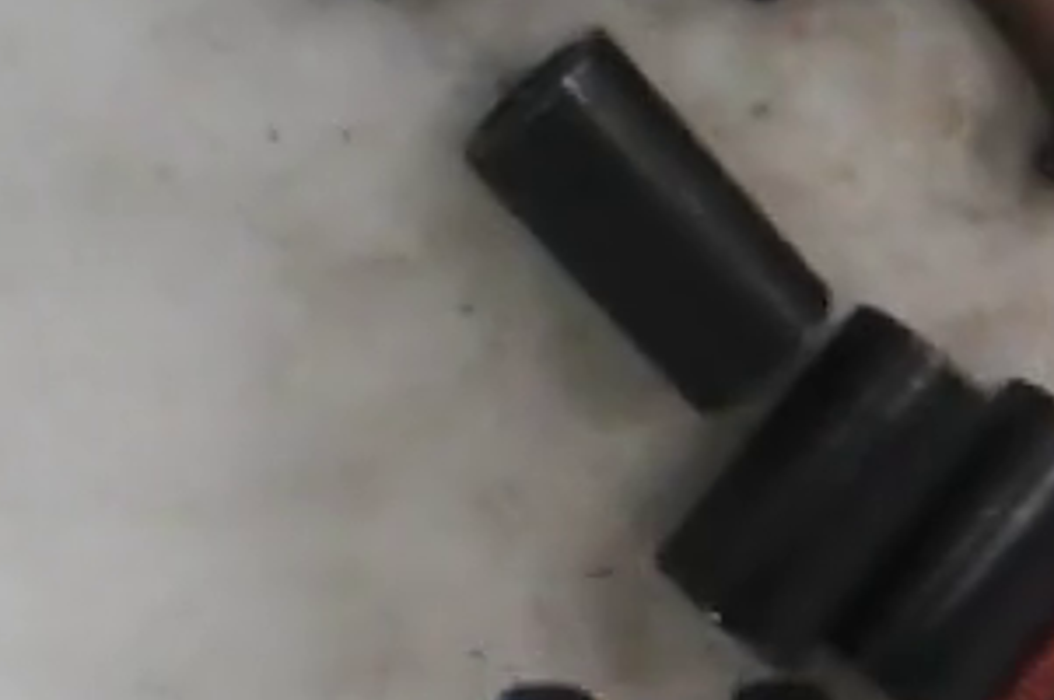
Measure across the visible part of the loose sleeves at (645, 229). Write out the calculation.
True span ~ 1.6 cm
Endpoints: (581, 285), (719, 166)
Span in pixels = sqrt((719 - 581)**2 + (285 - 166)**2) = 182 px
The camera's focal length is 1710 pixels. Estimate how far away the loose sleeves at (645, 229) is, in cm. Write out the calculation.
Distance from the camera = focal length * true span / span in pixels = 1710 * 1.6 / 182 = 15.0 cm
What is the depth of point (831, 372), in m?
0.163
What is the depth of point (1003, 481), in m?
0.167
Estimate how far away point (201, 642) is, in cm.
16.3
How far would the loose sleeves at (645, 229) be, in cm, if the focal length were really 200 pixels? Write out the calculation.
Distance from the camera = focal length * true span / span in pixels = 200 * 1.6 / 182 = 1.8 cm
